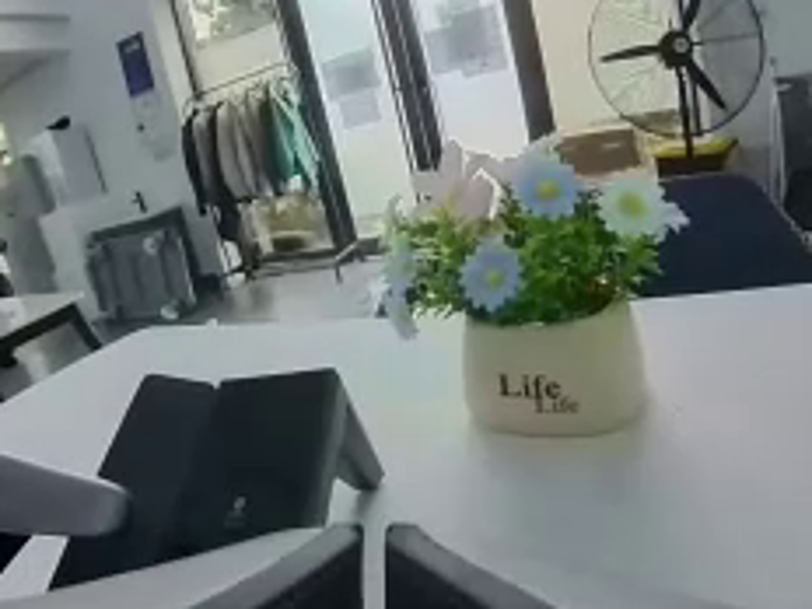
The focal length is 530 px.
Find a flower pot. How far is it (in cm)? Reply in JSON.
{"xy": [540, 348], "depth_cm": 30.3}
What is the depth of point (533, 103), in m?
3.158
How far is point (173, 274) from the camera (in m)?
3.661
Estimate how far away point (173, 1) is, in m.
3.727
